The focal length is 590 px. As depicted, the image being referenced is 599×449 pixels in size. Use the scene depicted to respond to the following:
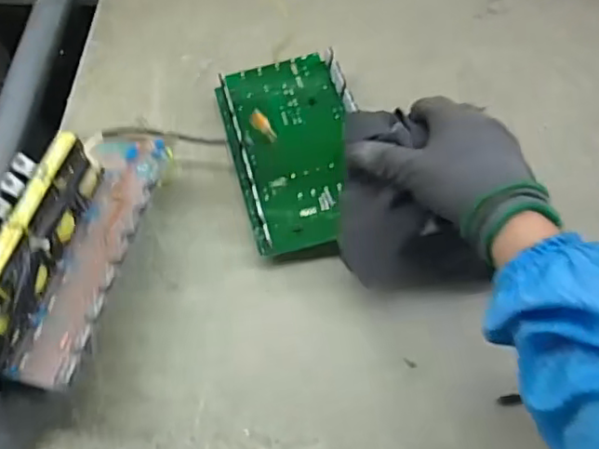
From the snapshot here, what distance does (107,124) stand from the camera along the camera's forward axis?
0.59m

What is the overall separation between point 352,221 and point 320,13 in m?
0.34

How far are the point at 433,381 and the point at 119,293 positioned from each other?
27.0cm

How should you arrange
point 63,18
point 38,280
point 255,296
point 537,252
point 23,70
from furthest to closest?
point 63,18 → point 23,70 → point 255,296 → point 38,280 → point 537,252

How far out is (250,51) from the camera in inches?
25.89

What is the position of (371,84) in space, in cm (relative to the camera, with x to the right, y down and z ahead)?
(7.7, -15.5, 64.9)

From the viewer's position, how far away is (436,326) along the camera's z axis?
19.93 inches

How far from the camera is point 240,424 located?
46.5 centimetres

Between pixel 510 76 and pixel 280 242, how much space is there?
342mm

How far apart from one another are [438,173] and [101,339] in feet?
0.98

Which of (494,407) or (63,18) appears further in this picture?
(63,18)

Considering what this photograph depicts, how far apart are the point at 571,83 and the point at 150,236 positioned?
0.48 m

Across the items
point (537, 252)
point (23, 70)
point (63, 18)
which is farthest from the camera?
point (63, 18)

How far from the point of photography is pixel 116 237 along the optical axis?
0.46 m

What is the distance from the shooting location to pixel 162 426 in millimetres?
462

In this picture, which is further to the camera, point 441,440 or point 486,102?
point 486,102

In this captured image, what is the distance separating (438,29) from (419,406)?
1.434 ft

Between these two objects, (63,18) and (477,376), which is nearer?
(477,376)

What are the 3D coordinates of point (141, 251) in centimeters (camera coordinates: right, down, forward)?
(-14.5, 2.4, 52.8)

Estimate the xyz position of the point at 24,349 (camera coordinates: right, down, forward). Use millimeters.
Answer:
(-196, 89, 407)

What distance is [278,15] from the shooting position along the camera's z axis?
2.264ft

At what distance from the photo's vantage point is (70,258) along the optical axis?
1.472 ft

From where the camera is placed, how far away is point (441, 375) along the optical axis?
493mm
